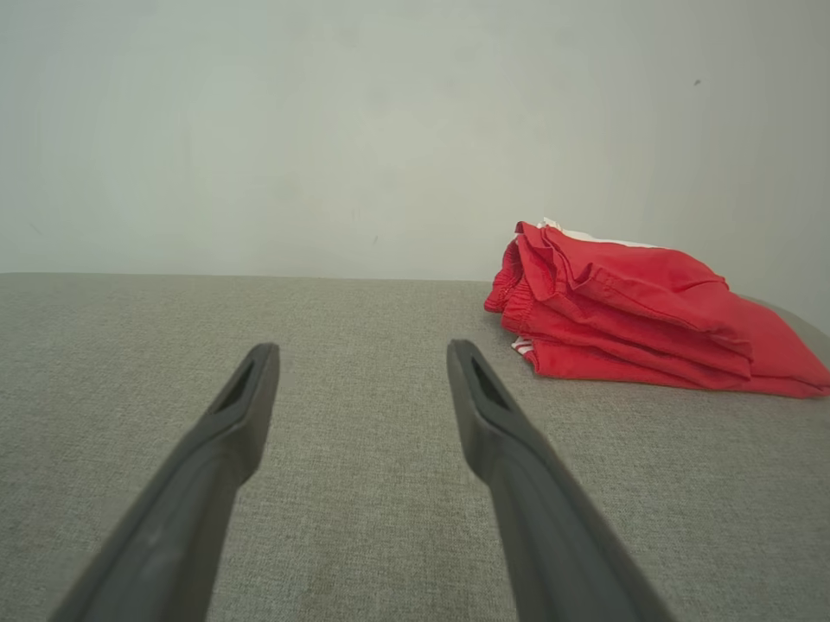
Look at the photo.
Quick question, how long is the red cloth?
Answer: Approximately 21.4 cm
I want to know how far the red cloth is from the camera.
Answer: Approximately 26.9 cm
